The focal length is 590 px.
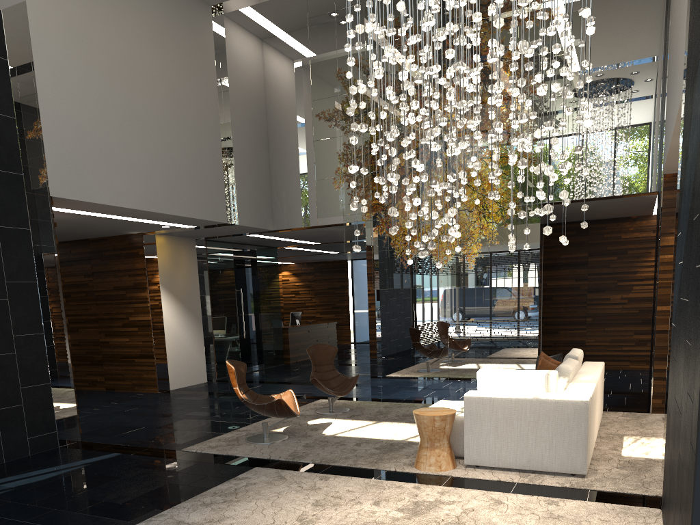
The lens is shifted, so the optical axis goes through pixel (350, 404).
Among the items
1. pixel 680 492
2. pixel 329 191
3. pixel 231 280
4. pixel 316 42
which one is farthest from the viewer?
pixel 231 280

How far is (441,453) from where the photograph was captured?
5.22 metres

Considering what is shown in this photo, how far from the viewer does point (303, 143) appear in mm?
10051

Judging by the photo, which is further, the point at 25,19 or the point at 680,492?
the point at 25,19

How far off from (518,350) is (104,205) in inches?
242

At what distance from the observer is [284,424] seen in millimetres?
7485

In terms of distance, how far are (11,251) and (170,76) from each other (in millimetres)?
3690

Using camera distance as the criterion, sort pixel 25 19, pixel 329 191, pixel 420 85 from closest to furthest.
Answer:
1. pixel 25 19
2. pixel 420 85
3. pixel 329 191

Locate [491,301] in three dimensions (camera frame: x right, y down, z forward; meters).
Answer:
(2.21, -1.60, 9.17)

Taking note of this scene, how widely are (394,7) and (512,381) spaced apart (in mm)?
6083

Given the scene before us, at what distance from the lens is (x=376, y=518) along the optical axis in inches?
165

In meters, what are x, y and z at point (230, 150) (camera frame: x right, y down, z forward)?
(-1.91, -4.04, 9.37)

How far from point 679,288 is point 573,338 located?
8499 mm

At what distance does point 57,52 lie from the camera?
21.5ft

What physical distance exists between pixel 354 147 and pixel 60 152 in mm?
4899

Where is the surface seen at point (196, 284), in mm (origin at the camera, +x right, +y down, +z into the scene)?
(-2984, -2335, 11460)

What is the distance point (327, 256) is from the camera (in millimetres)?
17551

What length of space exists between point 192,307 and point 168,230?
173 cm

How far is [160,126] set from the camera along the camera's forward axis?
8.00 m

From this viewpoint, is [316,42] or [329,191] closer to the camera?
[329,191]

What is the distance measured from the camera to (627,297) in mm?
10961

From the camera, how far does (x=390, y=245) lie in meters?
8.75

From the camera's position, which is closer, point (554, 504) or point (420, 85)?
point (554, 504)
